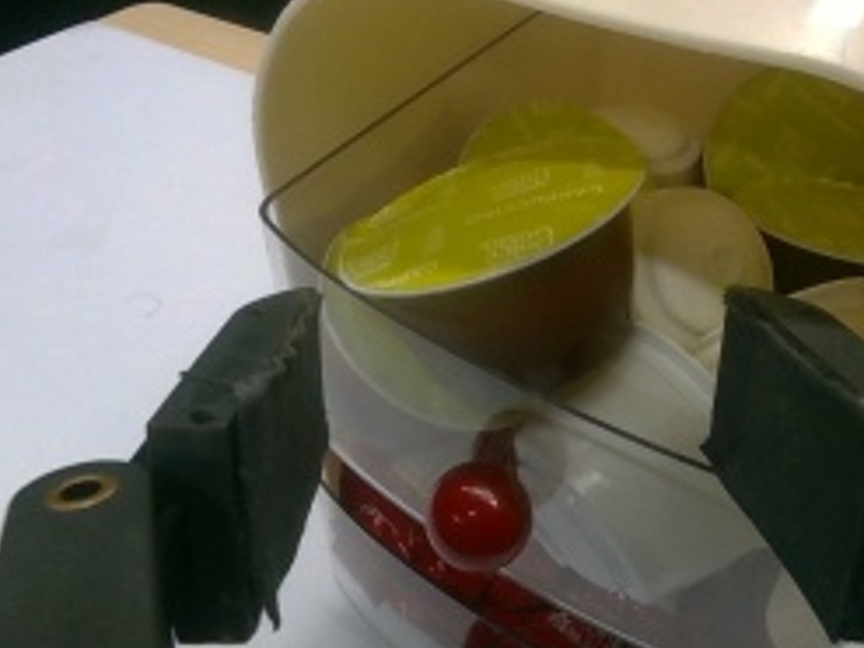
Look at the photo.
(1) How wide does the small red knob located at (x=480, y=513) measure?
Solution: ~1.3 cm
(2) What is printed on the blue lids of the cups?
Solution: The lids aren't blue; they are yellow-green, with pale printing on them.
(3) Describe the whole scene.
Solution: A pale container with clear-fronted drawers stands on a white surface, and two dark gripper fingers reach in on either side of a knob on its front. The upper compartment holds cups or pods, some with shiny foil lids, while shiny wrapped items show through the lower front.
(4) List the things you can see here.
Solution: Container with clear drawers, foil-lidded cups, red knob, dark gripper fingers, white surface
